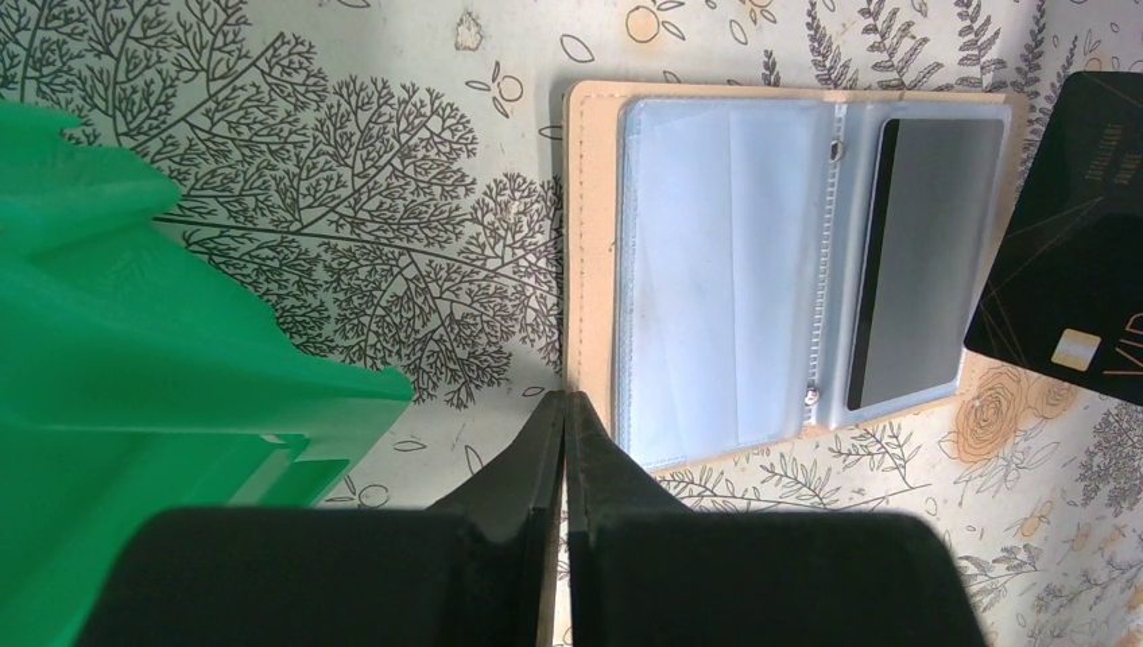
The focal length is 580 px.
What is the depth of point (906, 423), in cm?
20.6
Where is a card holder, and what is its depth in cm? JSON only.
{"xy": [808, 208], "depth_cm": 16.1}
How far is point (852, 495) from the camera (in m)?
0.206
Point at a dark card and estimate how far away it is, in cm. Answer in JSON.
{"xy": [1057, 322], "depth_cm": 17.0}
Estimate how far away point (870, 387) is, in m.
0.186
